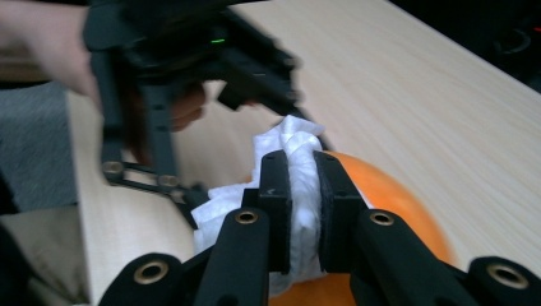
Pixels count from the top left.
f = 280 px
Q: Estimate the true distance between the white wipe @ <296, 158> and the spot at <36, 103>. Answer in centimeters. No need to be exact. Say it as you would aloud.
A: One hundred fifty-eight centimetres
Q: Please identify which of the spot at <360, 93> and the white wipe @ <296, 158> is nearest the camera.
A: The white wipe @ <296, 158>
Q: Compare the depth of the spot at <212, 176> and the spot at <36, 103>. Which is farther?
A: The spot at <36, 103>
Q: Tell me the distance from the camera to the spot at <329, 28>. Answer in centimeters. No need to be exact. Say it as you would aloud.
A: Forty-eight centimetres
